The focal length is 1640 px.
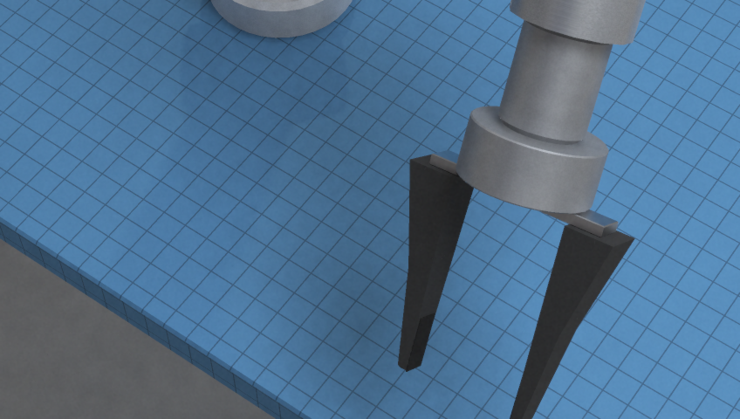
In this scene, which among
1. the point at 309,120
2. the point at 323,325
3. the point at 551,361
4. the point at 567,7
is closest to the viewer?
the point at 567,7

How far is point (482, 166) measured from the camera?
777 millimetres

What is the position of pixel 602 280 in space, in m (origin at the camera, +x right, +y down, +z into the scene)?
(0.112, 0.034, 0.792)

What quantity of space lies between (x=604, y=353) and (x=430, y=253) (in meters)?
0.192

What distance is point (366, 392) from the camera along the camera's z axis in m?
0.959

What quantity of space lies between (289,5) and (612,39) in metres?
0.367

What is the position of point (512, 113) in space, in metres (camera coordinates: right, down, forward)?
(0.068, -0.046, 0.779)

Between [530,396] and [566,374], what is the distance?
0.159 meters

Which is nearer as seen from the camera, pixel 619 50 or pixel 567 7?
pixel 567 7

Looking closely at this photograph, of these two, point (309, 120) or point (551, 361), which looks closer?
point (551, 361)

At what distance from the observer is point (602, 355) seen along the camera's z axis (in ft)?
3.187

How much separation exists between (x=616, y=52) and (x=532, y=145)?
1.152 feet

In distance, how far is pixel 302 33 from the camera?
1.101 m

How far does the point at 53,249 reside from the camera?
1.015 meters

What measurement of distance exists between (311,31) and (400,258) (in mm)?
186

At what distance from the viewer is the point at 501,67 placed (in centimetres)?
109.1

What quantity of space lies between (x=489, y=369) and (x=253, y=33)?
0.293 meters

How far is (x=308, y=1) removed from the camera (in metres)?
1.081

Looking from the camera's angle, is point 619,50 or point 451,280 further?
point 619,50

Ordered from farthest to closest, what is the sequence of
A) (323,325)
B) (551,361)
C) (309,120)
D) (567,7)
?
(309,120)
(323,325)
(551,361)
(567,7)

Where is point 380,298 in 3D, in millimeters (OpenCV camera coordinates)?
(6, 54, 994)

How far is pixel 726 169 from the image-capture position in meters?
1.045

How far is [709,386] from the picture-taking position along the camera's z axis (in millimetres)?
960
